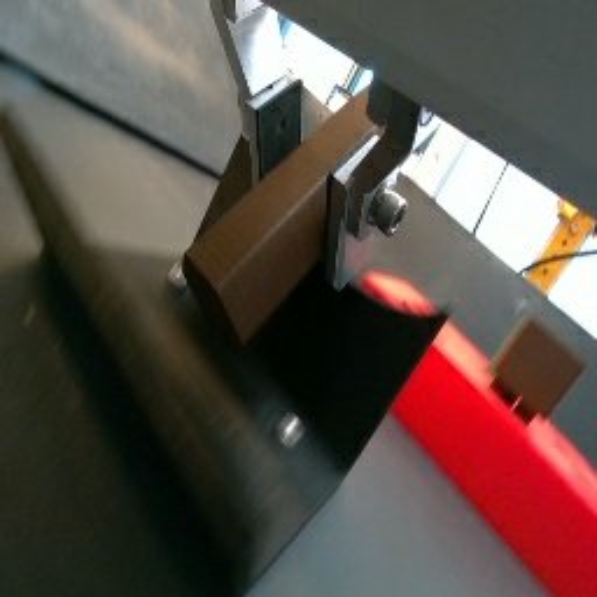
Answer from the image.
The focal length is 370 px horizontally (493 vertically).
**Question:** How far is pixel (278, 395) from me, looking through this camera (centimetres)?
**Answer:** It's about 16.1 centimetres away.

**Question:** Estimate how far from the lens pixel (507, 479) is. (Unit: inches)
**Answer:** Pixel (507, 479) sits about 9.2 inches away.

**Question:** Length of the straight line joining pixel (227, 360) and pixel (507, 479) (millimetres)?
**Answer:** Somewhere around 197 millimetres.

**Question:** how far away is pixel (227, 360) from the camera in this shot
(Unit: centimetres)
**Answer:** Roughly 15.5 centimetres.

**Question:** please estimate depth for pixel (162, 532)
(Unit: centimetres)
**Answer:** 9.3 centimetres, roughly.

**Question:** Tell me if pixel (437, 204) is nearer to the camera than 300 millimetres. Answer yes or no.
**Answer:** No.

